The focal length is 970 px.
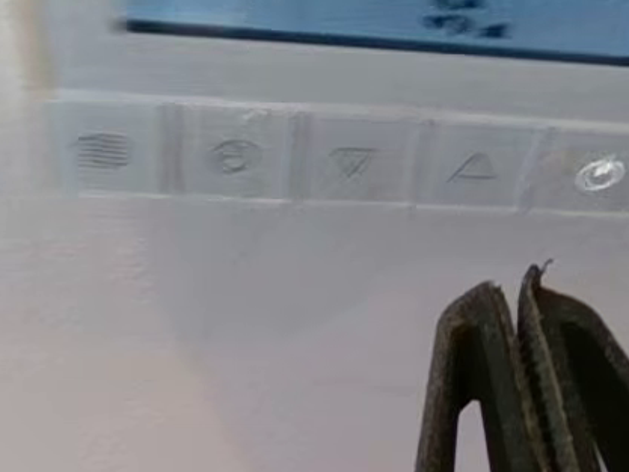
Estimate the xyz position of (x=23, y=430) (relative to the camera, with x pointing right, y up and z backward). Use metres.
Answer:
(-0.052, -0.035, -0.176)

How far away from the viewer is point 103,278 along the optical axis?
0.511ft

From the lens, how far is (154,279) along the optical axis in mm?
157

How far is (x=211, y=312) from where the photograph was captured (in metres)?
0.163

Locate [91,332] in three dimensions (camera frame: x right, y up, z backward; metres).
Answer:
(-0.036, -0.016, -0.163)

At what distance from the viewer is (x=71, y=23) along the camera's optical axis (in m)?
0.110

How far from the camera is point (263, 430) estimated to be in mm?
183

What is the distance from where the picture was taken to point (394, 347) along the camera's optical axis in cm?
17.2

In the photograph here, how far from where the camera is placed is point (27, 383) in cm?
16.9

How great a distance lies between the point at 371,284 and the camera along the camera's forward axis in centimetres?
16.2
